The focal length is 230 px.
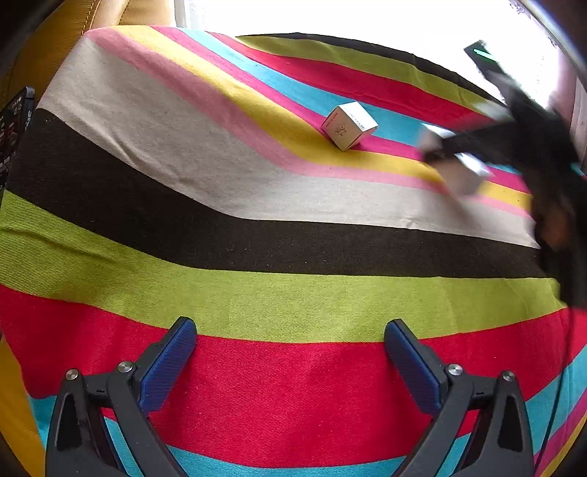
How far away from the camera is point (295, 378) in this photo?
0.102 meters

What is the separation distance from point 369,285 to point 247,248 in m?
0.080

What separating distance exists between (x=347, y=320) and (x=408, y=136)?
0.264 metres

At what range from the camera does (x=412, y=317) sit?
0.123 m

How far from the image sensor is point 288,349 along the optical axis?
0.111 meters

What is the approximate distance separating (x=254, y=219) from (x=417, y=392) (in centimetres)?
14.1

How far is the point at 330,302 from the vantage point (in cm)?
12.6

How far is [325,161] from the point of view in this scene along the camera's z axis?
196 millimetres

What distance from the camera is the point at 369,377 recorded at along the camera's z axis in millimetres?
104

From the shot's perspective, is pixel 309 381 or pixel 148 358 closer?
pixel 148 358

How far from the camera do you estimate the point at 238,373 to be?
0.102 meters

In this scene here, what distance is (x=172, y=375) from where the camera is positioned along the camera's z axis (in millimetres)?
81

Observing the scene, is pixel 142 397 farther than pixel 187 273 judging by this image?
No

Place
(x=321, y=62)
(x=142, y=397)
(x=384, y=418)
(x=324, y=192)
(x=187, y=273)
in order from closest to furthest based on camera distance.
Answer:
(x=142, y=397)
(x=384, y=418)
(x=187, y=273)
(x=324, y=192)
(x=321, y=62)

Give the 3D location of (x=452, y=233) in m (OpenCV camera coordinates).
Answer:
(0.145, -0.014, 0.165)

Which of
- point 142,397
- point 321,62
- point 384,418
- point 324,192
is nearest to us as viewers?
point 142,397

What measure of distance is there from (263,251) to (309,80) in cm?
27.5

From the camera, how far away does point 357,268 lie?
141 mm

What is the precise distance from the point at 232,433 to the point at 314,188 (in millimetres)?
176

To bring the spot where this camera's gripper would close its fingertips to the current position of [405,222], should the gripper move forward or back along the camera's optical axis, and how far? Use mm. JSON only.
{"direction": "forward", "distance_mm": 36}

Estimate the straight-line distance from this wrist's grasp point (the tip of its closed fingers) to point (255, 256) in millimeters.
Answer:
38

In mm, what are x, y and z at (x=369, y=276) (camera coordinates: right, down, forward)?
(50, 17, 137)

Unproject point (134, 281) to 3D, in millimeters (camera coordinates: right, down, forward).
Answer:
(-96, 20, 115)

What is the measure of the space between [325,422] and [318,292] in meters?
0.074

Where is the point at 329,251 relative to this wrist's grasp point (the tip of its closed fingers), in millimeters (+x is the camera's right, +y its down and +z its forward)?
(26, -33, 15)

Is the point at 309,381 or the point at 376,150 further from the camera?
the point at 376,150

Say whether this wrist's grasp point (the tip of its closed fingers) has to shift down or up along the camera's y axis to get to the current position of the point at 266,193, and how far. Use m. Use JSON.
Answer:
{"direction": "up", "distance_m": 0.077}
